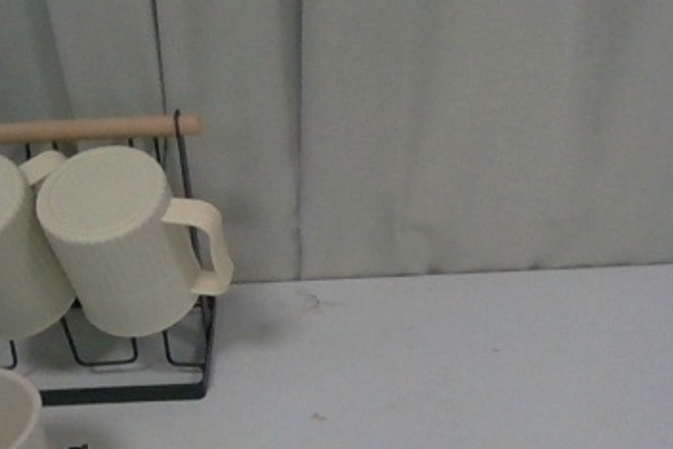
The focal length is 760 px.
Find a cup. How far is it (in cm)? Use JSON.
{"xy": [113, 222], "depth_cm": 41.8}
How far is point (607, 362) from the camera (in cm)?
54.9
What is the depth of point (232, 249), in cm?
62.5
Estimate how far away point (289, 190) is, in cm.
59.0
